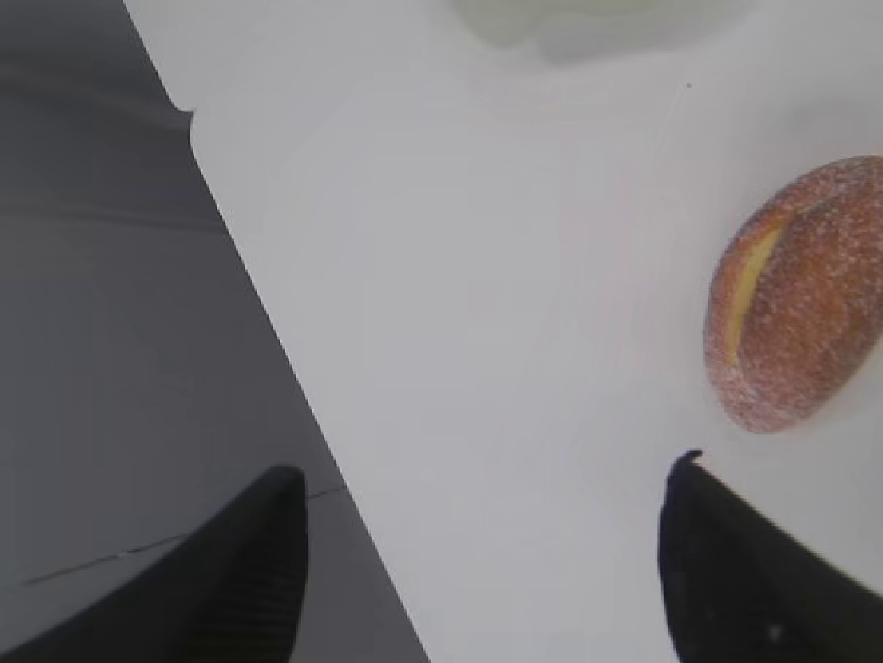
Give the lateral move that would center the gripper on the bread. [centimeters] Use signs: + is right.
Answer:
+11.7
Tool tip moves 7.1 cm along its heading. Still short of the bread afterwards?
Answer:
yes
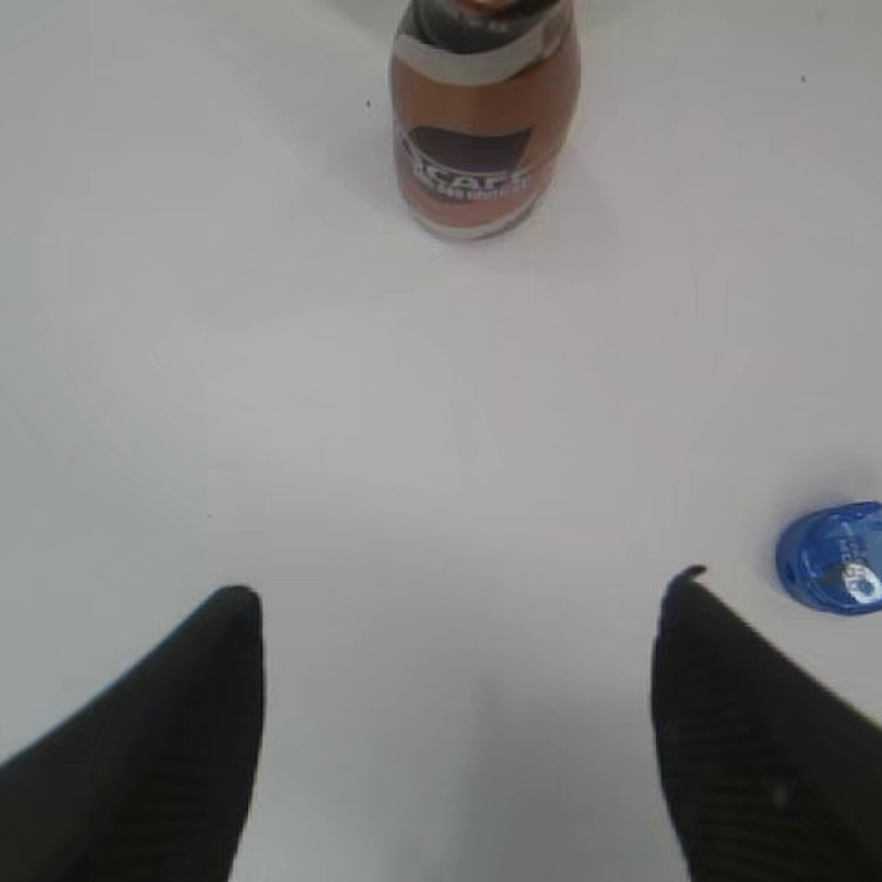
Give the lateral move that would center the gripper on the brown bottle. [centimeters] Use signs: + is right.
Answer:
+0.7
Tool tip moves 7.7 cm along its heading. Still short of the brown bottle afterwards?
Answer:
yes
